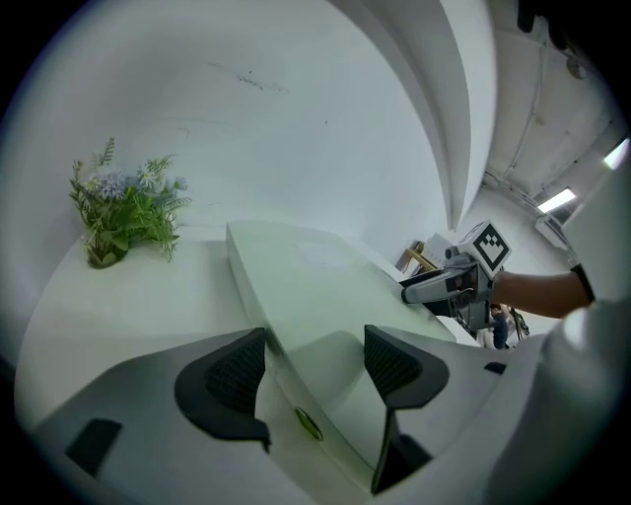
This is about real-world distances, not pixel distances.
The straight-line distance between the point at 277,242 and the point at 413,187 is 31.5 in.
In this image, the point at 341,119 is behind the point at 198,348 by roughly 8.5 in.
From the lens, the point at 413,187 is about 25.9 in away.
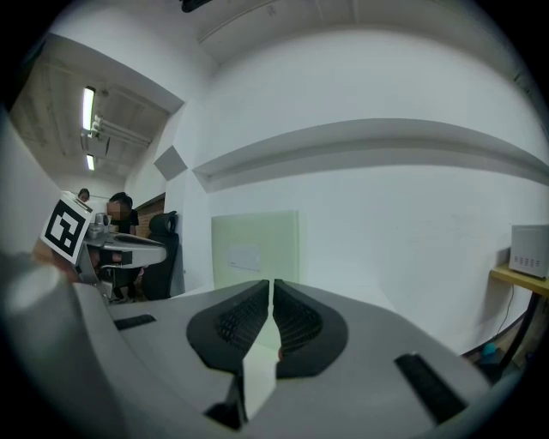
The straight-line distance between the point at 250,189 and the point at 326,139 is 20.3 in.
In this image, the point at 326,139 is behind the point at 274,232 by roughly 13.0 in.
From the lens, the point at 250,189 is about 31.0 in away.
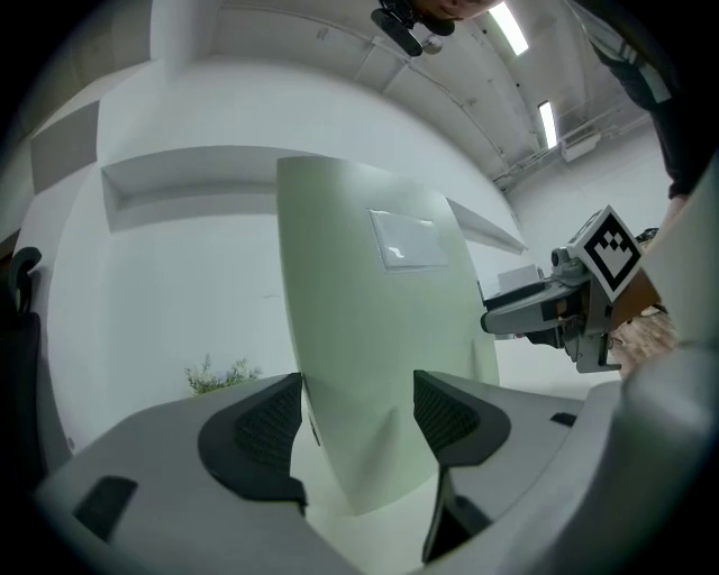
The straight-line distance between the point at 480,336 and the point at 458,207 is 47.3 in.
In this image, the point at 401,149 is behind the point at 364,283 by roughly 26.8 in.
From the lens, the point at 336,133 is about 22.0 in away.
